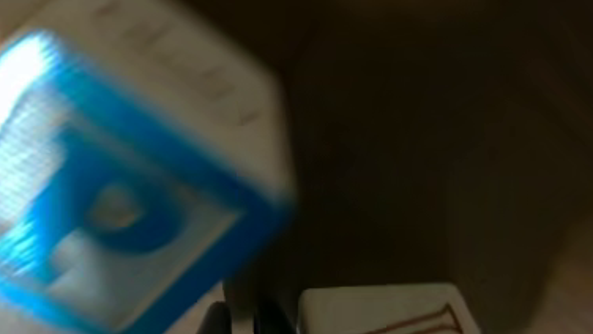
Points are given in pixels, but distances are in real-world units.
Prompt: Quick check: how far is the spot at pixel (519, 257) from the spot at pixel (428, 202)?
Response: 1 inch

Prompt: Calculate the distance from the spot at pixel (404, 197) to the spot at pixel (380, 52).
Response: 1 inch

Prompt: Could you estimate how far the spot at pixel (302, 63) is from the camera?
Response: 3 inches

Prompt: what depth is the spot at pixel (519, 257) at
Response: 4 inches

